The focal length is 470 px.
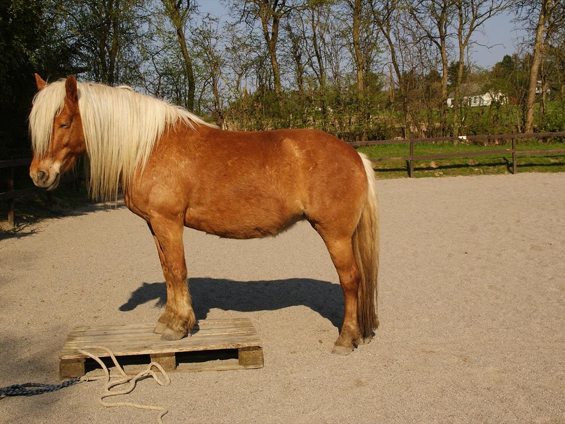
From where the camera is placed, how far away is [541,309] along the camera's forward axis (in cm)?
461

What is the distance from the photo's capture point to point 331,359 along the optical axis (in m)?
3.72

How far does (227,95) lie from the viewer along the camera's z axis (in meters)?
19.4

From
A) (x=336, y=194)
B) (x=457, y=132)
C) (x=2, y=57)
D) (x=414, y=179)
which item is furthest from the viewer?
(x=457, y=132)

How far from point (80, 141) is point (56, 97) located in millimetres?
359

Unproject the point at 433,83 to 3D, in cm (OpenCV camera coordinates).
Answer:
(692, -589, 2153)

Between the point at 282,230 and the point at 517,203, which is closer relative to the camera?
the point at 282,230

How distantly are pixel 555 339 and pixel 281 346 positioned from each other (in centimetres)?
228

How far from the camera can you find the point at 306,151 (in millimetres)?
3766

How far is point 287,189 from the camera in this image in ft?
12.2

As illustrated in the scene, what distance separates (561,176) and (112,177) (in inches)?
574

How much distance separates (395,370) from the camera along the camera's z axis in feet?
11.4

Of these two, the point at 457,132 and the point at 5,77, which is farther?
the point at 457,132

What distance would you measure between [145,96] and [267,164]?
119 cm

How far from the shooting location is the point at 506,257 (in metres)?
6.55

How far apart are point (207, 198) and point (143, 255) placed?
4.19 metres

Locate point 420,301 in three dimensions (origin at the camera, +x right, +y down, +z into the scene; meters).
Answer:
(1.47, 0.96, 5.01)

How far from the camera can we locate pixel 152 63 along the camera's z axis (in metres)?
20.8

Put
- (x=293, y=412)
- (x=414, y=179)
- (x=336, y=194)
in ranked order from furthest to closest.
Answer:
(x=414, y=179)
(x=336, y=194)
(x=293, y=412)

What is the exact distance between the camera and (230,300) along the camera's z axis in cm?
529

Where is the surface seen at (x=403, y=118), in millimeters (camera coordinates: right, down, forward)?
(5157, -3992, 19990)

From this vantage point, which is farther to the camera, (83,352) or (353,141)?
(353,141)

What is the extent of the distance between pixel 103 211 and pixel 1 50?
15.4 feet
